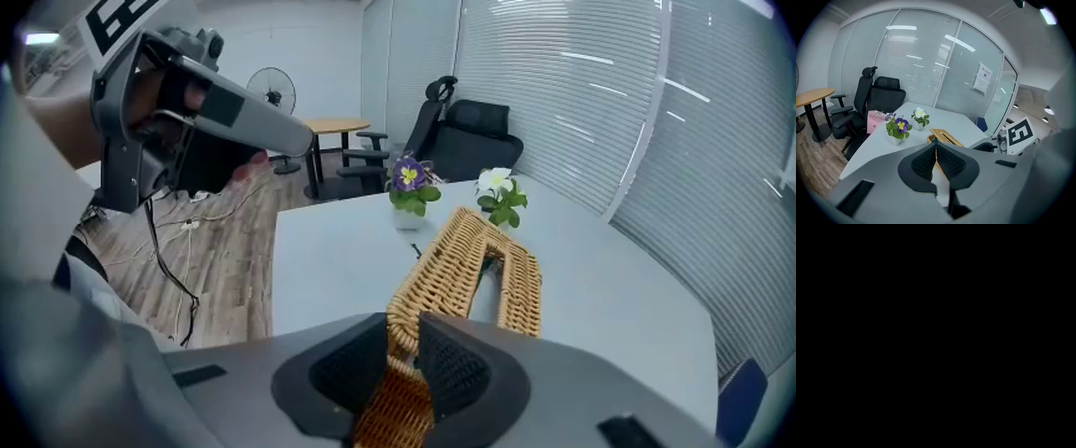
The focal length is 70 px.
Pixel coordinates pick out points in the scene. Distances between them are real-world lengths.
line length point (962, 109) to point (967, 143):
30.3 inches
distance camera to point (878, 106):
25.9 inches
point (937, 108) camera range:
41.5 inches
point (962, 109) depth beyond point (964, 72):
8.6 inches
